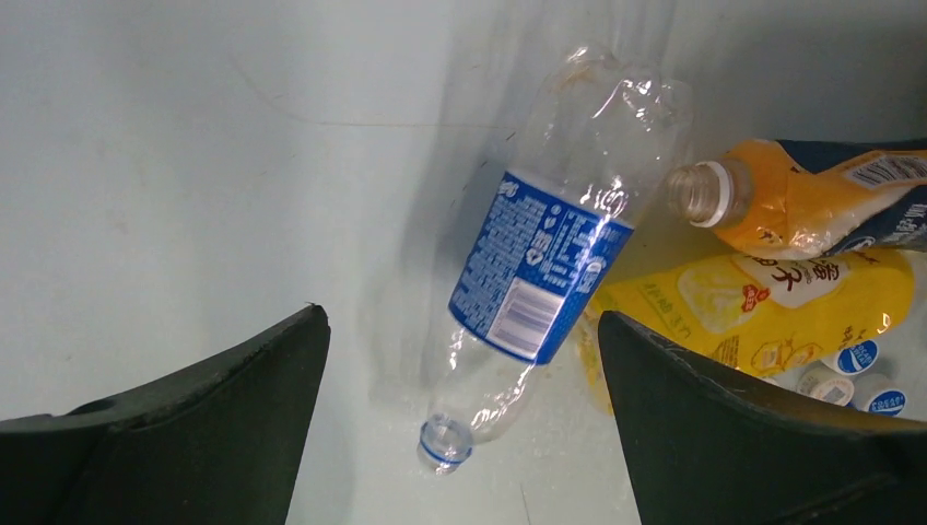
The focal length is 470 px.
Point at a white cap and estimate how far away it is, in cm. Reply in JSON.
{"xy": [825, 385], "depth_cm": 30.0}
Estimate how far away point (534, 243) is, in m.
0.206
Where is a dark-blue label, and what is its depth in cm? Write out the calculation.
Position in the image: (549, 246)
Edges: (500, 351), (568, 204)
Size in pixels = √((568 − 500)² + (351 − 204)²) = 162 px
Real size ≈ 7.4 cm
Depth = focal length × real size ÷ size in pixels = 470 × 7.4 ÷ 162 = 21.5 cm
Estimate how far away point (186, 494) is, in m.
0.077
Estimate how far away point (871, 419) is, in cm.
6.9
